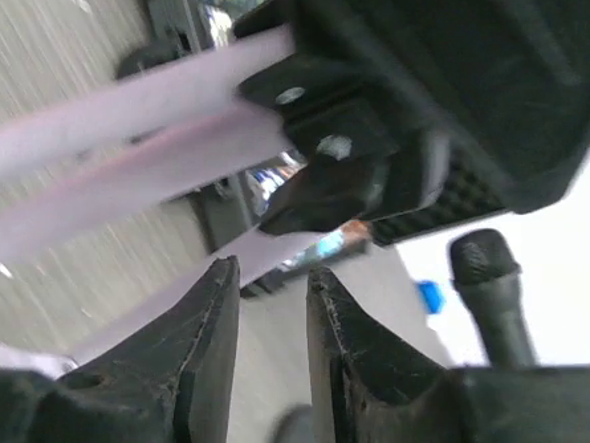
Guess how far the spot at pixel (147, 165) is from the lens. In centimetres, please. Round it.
17 cm
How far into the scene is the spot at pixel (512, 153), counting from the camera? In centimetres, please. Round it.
12 cm
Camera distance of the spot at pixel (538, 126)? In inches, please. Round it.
4 in
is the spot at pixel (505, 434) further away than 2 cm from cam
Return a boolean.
True
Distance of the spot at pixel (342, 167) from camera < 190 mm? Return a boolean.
True
